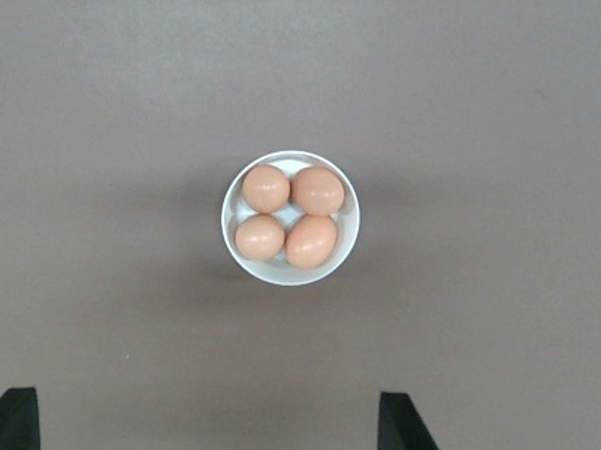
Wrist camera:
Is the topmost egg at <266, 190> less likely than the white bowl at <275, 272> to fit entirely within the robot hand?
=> no
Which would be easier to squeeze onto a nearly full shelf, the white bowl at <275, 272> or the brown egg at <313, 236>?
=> the brown egg
